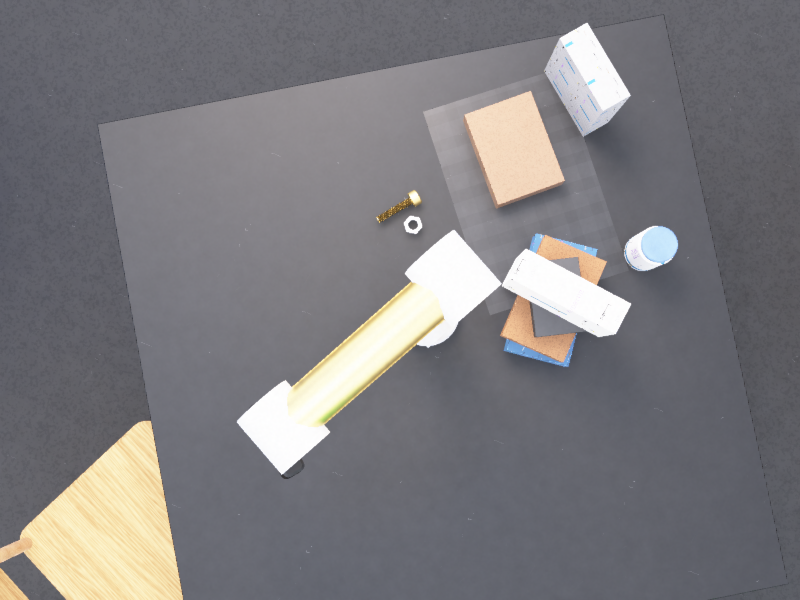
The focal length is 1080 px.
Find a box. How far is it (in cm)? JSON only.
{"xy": [513, 149], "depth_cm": 210.4}
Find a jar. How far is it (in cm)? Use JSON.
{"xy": [651, 248], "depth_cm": 199.1}
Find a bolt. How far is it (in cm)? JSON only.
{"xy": [401, 206], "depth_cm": 212.6}
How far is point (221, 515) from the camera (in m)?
2.105
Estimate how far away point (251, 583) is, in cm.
209.6
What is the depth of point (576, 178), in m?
2.150
